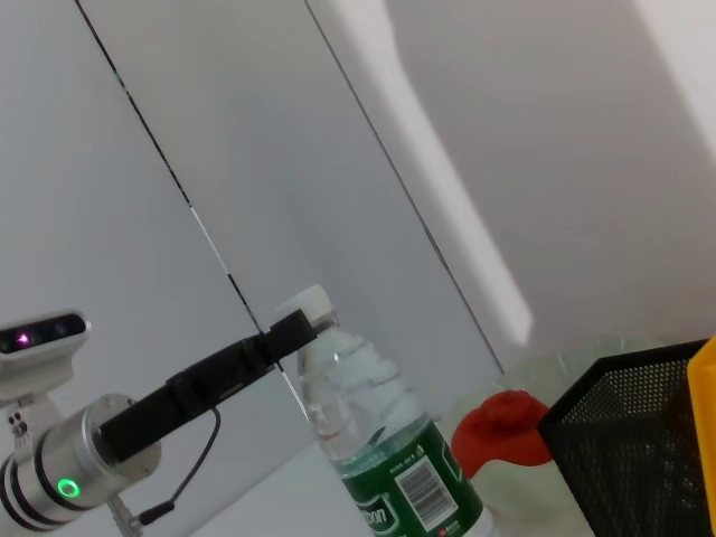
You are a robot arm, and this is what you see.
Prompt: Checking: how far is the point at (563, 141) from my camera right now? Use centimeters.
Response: 55.1cm

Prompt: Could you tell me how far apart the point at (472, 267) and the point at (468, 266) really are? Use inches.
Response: 0.2in

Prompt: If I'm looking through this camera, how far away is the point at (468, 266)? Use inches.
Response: 26.6in

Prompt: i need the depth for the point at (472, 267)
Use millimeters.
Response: 673mm

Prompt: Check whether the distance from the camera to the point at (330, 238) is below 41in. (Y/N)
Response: Y

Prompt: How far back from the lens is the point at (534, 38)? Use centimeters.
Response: 53.2cm

